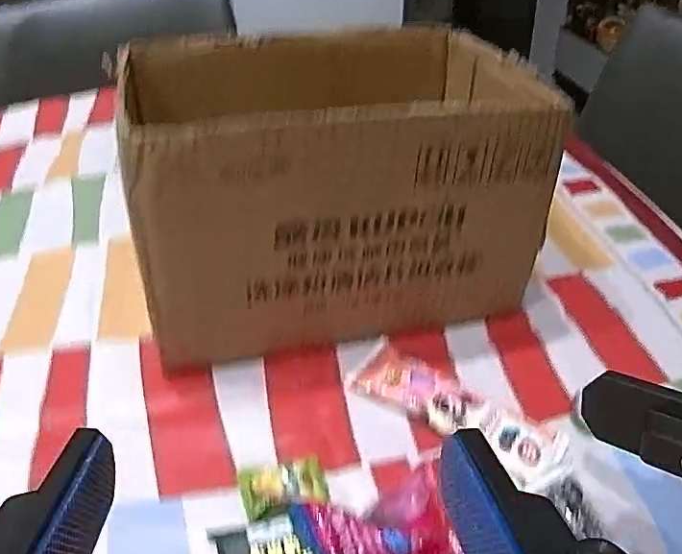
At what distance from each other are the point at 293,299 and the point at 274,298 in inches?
0.42

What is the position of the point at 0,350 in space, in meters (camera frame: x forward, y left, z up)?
(0.334, 0.219, -0.048)

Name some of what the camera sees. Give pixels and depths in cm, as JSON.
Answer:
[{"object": "open cardboard box", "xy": [340, 201], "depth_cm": 28.4}, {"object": "pink packet", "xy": [361, 544], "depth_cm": 23.4}]

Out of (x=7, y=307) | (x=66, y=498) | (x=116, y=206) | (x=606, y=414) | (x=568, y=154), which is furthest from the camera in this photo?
(x=568, y=154)

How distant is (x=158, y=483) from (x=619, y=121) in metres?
0.861

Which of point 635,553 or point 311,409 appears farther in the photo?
point 311,409

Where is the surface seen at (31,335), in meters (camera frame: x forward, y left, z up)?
(0.347, 0.201, -0.038)

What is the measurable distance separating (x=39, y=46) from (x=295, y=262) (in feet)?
2.136

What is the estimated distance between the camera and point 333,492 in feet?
0.918

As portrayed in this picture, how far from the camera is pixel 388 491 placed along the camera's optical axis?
0.282 metres

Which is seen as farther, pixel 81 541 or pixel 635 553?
pixel 635 553

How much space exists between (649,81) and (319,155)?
2.515 feet

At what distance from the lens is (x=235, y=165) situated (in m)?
0.256

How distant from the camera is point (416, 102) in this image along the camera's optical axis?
422 millimetres

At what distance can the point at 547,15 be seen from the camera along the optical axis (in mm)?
2525

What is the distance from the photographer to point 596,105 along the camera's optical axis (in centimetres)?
88.3

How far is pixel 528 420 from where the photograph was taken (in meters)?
0.319

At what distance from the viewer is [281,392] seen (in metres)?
0.327
